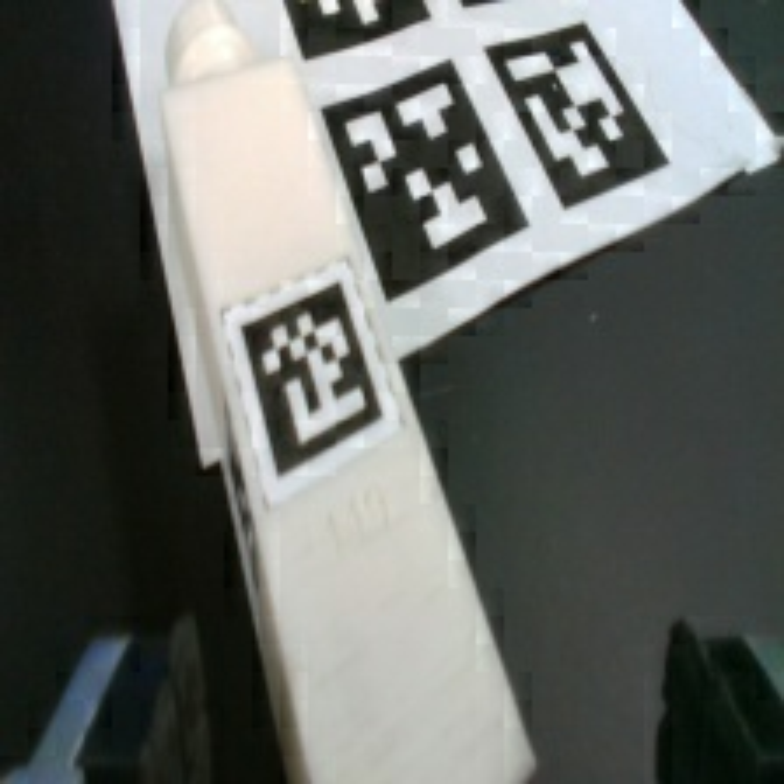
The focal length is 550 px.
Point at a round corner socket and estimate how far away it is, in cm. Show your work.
Location: (204, 40)
Edge pixels: (169, 42), (250, 42)
Apparent span = 250 - 169 = 81 px
Actual span ~ 1.9 cm
Distance = focal length * actual span / apparent span = 550 * 1.9 / 81 = 12.9 cm
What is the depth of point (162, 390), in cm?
12.9
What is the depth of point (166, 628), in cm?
11.0
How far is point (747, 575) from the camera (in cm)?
13.5
